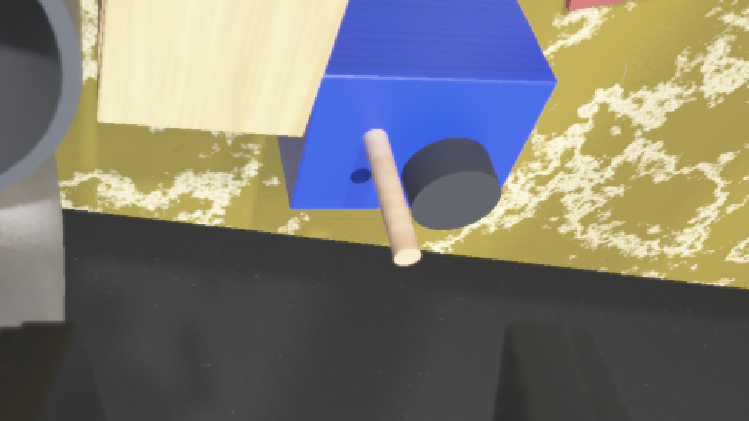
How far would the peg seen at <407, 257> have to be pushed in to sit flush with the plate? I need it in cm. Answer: 4.6
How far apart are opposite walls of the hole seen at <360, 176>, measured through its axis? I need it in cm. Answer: 0.7
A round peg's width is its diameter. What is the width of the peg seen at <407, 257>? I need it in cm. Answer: 0.8
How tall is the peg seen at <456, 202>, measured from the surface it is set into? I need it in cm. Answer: 1.4
